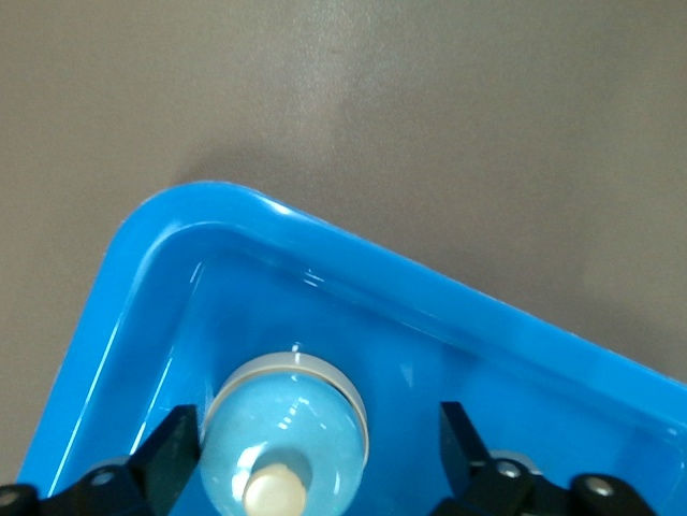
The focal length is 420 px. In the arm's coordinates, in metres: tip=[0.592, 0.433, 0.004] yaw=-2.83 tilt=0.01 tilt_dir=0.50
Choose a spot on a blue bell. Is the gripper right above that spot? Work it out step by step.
Blue bell: at (288, 430)
Going straight down, the gripper lands at: (318, 411)
Error right in the image ~ -0.008 m
Error up in the image ~ 0.008 m (measured in the arm's xy plane; from this camera angle, the point appears below the landing spot)
Image right, in the arm's axes = (cos(yaw), sin(yaw)) = (cos(-2.83), sin(-2.83)) = (-0.952, -0.307)
Image up, in the arm's axes = (-sin(yaw), cos(yaw)) = (0.307, -0.952)
Move = error right * image right + error up * image up = -0.008 * (-0.952, -0.307) + 0.008 * (0.307, -0.952) = (0.010, -0.005) m
Target = tip + move = (0.592, 0.433) + (0.010, -0.005) = (0.602, 0.428) m
Length of the move = sqrt(0.010**2 + (-0.005)**2) = 0.011 m
Lined up (within 0.02 m)? 0.011 < 0.02, so yes
